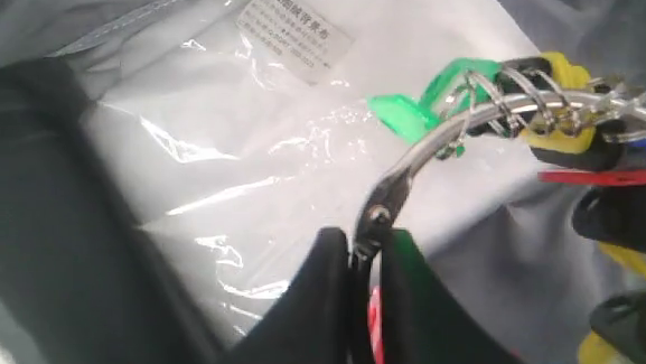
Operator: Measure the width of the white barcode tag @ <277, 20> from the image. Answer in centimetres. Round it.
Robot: ~3 cm
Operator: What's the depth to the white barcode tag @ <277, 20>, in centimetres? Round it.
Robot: ~27 cm
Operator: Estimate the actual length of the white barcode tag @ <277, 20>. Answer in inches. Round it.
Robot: ~2 in
